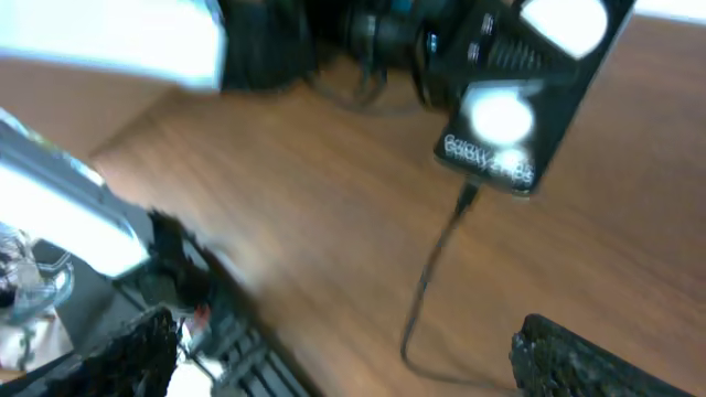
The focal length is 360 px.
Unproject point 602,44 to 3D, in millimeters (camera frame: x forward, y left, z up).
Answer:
(244, -174, 105)

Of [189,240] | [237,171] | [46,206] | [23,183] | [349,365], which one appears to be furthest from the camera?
[237,171]

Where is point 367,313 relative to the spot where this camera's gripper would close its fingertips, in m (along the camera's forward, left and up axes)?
(0.346, -0.022, -0.108)

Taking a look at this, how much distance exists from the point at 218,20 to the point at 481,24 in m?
0.175

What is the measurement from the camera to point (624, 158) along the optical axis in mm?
450

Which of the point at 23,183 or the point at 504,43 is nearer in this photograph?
the point at 504,43

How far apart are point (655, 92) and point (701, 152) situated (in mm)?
109

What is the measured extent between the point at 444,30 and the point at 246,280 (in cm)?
42.2

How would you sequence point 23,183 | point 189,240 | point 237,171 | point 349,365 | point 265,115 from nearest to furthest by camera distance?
point 23,183, point 349,365, point 189,240, point 237,171, point 265,115

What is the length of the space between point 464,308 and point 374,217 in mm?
171

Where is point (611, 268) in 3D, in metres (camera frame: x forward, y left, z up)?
(0.388, -0.286, -0.078)

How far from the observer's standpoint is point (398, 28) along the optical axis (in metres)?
0.247

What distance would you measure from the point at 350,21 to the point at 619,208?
1.249 ft

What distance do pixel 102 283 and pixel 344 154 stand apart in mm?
451

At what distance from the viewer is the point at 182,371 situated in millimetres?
450

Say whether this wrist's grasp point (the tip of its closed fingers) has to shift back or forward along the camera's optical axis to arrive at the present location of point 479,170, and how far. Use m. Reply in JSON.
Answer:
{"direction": "forward", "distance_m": 0.152}

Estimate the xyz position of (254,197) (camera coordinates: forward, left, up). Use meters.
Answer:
(0.602, 0.160, -0.001)

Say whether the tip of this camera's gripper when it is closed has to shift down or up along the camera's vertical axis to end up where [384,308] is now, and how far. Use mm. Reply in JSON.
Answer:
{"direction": "down", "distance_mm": 101}

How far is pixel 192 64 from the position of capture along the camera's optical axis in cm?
25.1

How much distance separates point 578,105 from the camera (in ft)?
0.793

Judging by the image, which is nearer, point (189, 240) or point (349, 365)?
point (349, 365)

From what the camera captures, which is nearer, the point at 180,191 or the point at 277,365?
the point at 277,365

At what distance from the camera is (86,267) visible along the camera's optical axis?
61.4 centimetres

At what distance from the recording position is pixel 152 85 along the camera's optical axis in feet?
2.792

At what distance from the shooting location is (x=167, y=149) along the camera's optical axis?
0.751 metres

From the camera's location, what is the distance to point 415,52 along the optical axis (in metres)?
0.241

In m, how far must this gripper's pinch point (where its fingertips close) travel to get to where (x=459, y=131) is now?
0.194
